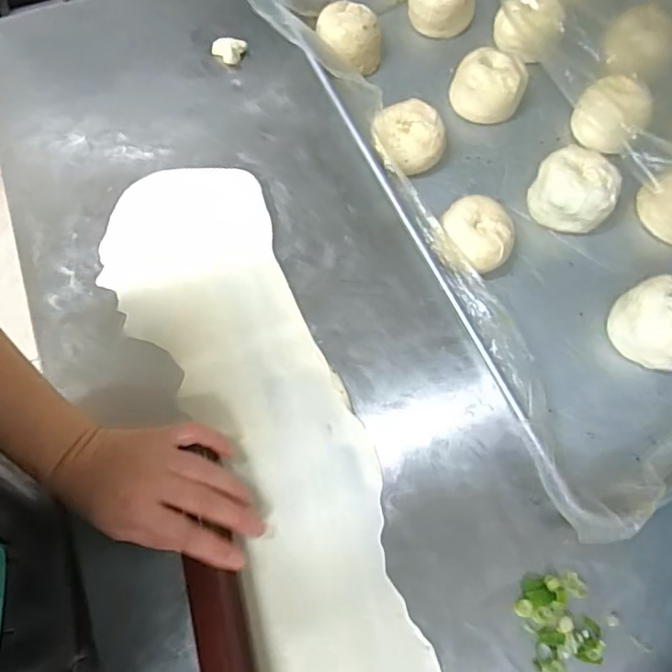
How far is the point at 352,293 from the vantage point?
52.0 centimetres

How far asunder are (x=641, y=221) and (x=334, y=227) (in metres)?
0.296

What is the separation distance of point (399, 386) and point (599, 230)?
0.250 metres

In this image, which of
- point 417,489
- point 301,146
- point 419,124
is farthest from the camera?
point 301,146

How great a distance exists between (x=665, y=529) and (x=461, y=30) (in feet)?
1.717

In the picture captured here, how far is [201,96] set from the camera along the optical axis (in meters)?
0.621

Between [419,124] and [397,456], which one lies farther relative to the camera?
[419,124]

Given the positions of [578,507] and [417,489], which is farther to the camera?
[417,489]

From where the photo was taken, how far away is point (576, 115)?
552mm

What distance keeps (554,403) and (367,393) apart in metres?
0.162

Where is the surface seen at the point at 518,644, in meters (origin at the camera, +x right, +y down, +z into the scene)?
(0.135, 0.229, 0.420)

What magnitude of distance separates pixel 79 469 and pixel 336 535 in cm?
19.9

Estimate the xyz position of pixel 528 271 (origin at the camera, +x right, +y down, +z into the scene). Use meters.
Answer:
(0.181, -0.061, 0.532)

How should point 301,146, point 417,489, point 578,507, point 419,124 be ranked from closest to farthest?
1. point 578,507
2. point 417,489
3. point 419,124
4. point 301,146

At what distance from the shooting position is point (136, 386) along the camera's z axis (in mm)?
493

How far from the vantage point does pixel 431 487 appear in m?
0.470

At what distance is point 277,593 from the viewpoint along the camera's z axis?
43.0 cm

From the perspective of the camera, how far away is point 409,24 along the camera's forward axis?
644 millimetres

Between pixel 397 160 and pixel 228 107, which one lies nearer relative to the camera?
pixel 397 160

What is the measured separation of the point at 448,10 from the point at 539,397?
16.46 inches

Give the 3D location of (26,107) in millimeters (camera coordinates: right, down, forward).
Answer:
(-335, -247, 612)

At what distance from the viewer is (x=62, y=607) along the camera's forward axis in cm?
39.6

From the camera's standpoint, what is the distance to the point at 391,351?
0.499 m
